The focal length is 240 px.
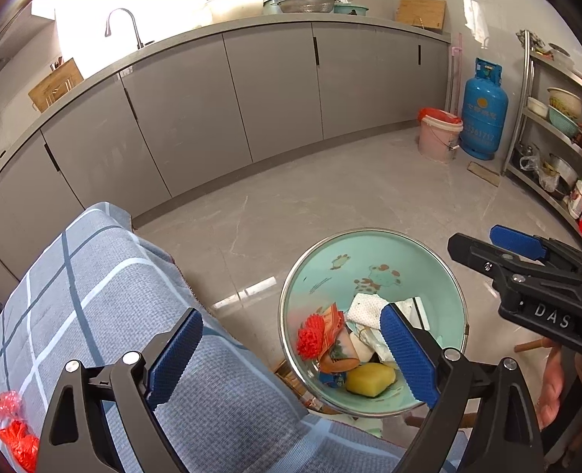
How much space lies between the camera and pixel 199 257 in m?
0.859

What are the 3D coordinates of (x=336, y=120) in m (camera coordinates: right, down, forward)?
(0.244, -0.626, 1.154)

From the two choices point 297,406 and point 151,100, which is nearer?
point 297,406

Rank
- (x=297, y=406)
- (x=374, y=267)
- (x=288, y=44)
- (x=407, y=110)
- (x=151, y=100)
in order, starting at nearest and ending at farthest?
(x=297, y=406) < (x=374, y=267) < (x=151, y=100) < (x=288, y=44) < (x=407, y=110)

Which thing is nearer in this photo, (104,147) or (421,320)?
(421,320)

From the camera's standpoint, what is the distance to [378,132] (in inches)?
52.55

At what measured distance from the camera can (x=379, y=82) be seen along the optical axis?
108.4 centimetres

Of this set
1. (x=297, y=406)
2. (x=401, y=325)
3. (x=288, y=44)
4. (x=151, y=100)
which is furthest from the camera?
(x=288, y=44)

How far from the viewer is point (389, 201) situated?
937 mm

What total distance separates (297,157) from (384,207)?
1.800 feet

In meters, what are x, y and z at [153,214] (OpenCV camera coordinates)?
(-0.678, -0.112, 1.030)

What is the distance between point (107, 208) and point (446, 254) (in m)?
0.986

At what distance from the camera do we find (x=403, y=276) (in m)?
0.318

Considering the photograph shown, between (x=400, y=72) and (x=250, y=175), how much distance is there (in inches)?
44.39

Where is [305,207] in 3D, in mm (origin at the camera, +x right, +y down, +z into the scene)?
(58, -121, 970)

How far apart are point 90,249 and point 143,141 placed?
31.40 inches

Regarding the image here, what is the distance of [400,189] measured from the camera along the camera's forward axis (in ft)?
3.234

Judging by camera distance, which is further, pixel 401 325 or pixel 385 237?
pixel 385 237

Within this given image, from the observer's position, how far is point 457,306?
0.222 metres

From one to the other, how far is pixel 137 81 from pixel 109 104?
141 millimetres

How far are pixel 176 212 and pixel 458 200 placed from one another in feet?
4.458

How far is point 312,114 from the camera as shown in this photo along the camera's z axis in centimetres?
107.4

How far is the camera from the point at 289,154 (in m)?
1.182
